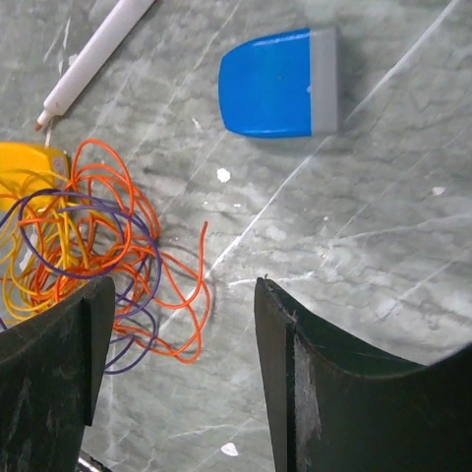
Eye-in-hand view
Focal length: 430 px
the blue eraser seen at <277, 71> est. width:
5.3 cm.
Euclidean the white marker seen at <110, 29>–the blue eraser seen at <277, 71>:
9.8 cm.
camera-nearest of the blue eraser seen at <277, 71> and the small yellow block seen at <20, 157>:
The blue eraser.
